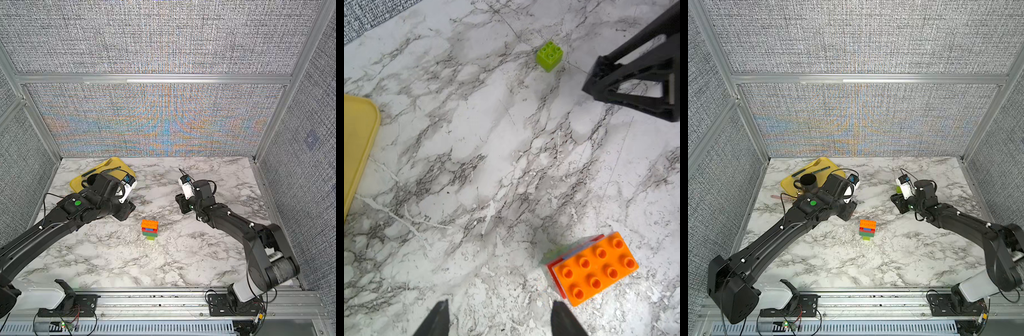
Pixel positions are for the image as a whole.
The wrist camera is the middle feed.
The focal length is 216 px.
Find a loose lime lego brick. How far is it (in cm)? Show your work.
Pixel: (550, 55)
Endpoints: (540, 48), (558, 64)
Span in the image = √((558 - 540)² + (64 - 48)²) = 24 px
Real span ≈ 3.7 cm
Distance = focal length · real span / span in the image = 216 · 3.7 / 24 = 33.3 cm
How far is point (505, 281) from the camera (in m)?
0.29
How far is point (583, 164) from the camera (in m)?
0.32
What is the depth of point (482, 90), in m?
0.35
